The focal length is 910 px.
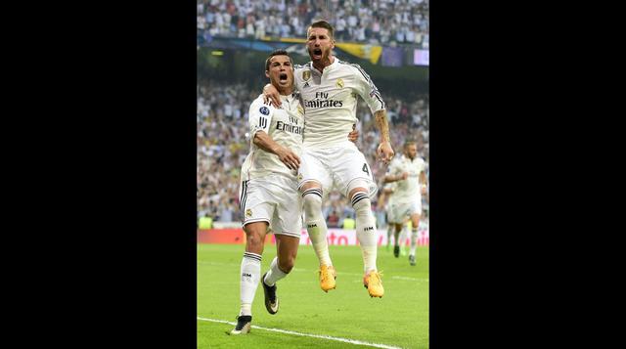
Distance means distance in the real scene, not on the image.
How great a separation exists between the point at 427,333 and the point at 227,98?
29816 mm

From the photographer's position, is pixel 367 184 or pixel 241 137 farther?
pixel 241 137

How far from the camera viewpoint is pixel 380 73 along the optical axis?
3891 cm

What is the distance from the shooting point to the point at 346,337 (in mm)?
8141

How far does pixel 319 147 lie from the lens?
27.8ft

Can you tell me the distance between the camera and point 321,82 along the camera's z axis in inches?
330

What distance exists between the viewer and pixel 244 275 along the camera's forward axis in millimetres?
8258

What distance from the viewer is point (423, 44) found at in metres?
39.6

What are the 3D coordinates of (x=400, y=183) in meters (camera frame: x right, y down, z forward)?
(1.86, 0.19, 19.33)

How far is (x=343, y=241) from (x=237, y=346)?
2345 cm

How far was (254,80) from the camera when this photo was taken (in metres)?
38.1

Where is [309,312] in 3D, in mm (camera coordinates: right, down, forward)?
(-40, 1592, 10516)

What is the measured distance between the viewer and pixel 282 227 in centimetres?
848

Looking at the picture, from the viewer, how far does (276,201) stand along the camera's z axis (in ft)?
27.6

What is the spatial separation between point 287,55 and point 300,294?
5226mm

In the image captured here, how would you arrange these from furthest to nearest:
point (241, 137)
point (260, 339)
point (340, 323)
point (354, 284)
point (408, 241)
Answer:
point (241, 137), point (408, 241), point (354, 284), point (340, 323), point (260, 339)

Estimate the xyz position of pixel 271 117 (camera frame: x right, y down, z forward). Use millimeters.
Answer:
(-371, -506, 8133)

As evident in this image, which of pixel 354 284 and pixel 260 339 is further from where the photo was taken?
pixel 354 284

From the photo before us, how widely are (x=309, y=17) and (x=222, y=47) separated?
3.92 m

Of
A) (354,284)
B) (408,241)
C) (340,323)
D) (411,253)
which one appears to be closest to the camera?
(340,323)

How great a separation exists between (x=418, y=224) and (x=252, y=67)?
67.7 feet

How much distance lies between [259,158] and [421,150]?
94.3 ft

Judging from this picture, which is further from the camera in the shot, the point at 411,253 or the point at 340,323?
the point at 411,253
